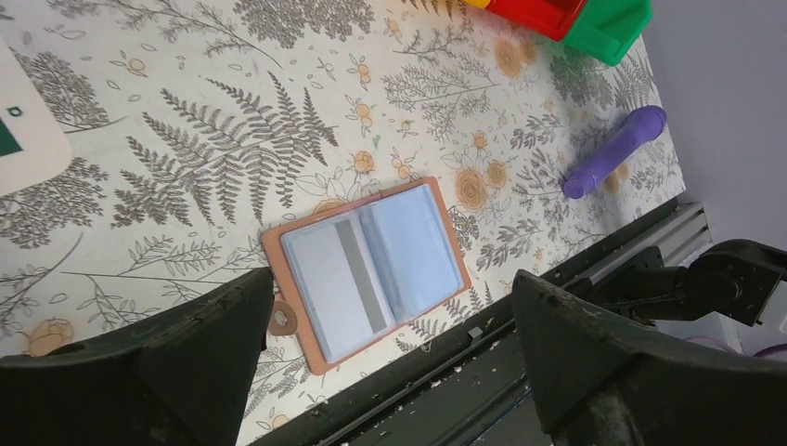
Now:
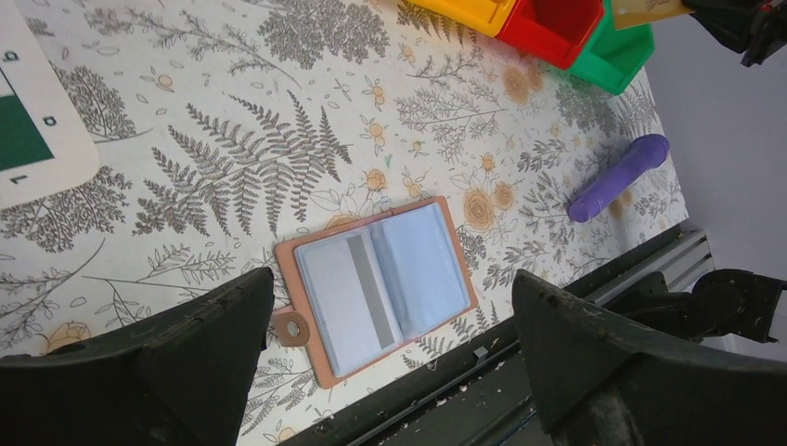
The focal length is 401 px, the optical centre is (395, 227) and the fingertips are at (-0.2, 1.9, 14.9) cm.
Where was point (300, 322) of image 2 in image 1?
[287, 311]
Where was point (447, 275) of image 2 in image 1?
[440, 257]
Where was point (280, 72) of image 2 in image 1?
[260, 53]
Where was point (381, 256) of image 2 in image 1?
[371, 241]
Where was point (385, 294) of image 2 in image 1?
[376, 278]
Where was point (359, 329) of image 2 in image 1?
[350, 315]
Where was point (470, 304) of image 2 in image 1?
[463, 285]
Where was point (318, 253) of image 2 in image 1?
[306, 239]
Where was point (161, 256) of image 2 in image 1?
[143, 249]
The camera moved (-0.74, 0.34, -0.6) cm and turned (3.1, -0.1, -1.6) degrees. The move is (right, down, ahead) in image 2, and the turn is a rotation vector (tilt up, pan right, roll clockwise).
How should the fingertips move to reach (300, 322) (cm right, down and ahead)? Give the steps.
Same point in image 1: (287, 311)
Lens distortion: small
With the camera's turn undone = (287, 311) rotated by (-3.1, 0.1, 1.6) degrees = (284, 331)
Shift in x = 284 - 300 = -16 px
Pixels from centre = 284 - 395 = -111 px
Depth = (focal length * move right - pixels from centre * move ahead) / shift = (401 * (-0.74) - (-111) * (-0.6)) / (-16) = (-296.74 - 66.6) / (-16) = -363.34 / (-16) = 22.7 cm
Right of the camera = (x - centre x) * depth / focal length = (300 - 395) * 22.7 / 401 = -5.4 cm
Down from the camera = (y - centre y) * depth / focal length = (322 - 227) * 22.7 / 401 = 5.4 cm
Offset = (right, down, depth) - fingertips = (-5.4, 5.4, 22.7) - (-0.2, 1.9, 14.9) = (-5.2, 3.5, 7.8) cm
Between the fingers? no
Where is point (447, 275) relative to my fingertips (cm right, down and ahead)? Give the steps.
Same point in image 1: (440, 257)
Lens distortion: small
With the camera's turn undone = (440, 257) rotated by (-3.1, 0.1, 1.6) degrees = (440, 280)
Shift in x = 440 - 447 = -7 px, too small to triangulate
Estimated depth ≈ 33.7 cm
Right of the camera = (x - centre x) * depth / focal length = (447 - 395) * 33.7 / 401 = 4.4 cm
Down from the camera = (y - centre y) * depth / focal length = (275 - 227) * 33.7 / 401 = 4.0 cm
Offset = (right, down, depth) - fingertips = (4.4, 4.0, 33.7) - (-0.2, 1.9, 14.9) = (4.6, 2.1, 18.8) cm
Between the fingers? no
